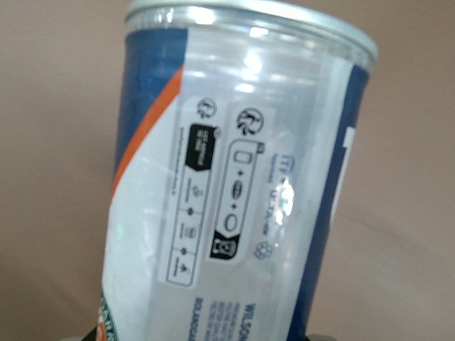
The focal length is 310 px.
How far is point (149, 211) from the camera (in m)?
0.086
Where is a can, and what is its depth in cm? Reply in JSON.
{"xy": [244, 89], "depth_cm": 7.8}
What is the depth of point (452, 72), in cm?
25.1
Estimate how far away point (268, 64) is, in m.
0.078
